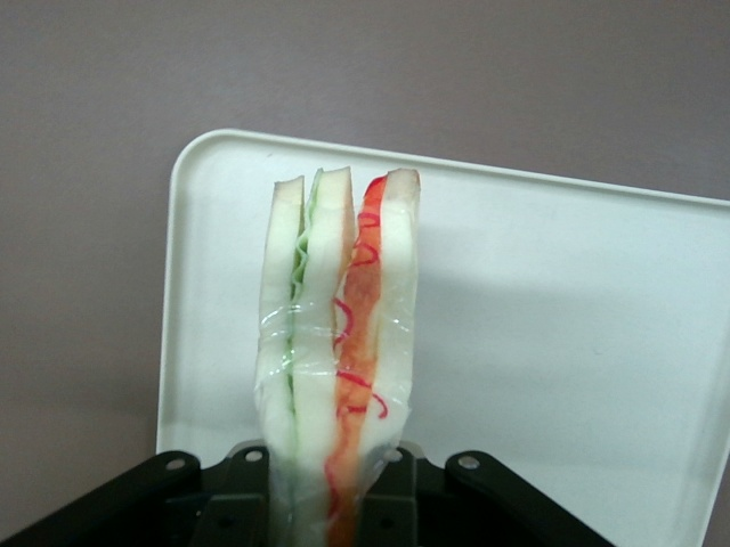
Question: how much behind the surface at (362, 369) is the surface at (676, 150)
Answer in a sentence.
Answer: The depth of the surface at (676, 150) minus the depth of the surface at (362, 369) comes out to 0.158m.

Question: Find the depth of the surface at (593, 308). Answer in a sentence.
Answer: The camera sees the surface at (593, 308) at a depth of 0.286m.

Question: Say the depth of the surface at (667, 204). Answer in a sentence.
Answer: Judging by eye, the surface at (667, 204) is 0.276m from the camera.

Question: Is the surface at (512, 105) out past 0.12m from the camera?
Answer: Yes.

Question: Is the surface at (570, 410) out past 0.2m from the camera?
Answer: Yes.

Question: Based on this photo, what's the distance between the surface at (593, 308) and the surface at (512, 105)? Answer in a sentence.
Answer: From the surface at (593, 308) to the surface at (512, 105) it is 0.139m.

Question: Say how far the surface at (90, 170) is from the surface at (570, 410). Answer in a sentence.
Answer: Measured point to point, the surface at (90, 170) and the surface at (570, 410) are 0.344m apart.

